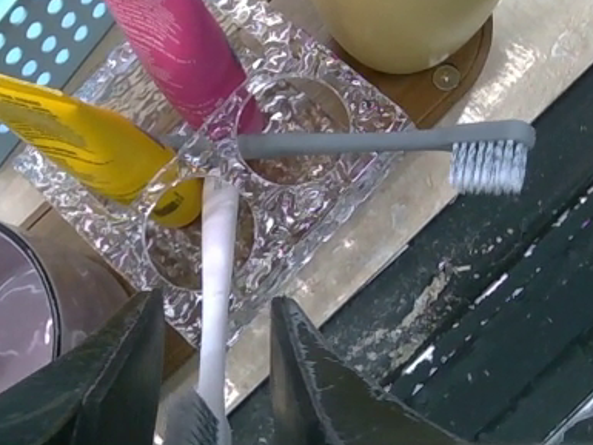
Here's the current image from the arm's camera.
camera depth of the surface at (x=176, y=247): 8.5 inches
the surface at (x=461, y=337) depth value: 11.9 inches
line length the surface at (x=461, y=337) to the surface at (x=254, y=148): 5.6 inches
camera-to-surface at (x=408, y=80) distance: 11.6 inches
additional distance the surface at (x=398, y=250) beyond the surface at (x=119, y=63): 3.5 inches
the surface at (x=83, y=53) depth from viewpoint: 13.1 inches
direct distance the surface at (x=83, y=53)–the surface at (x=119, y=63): 4.8 inches
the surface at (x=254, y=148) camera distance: 8.6 inches
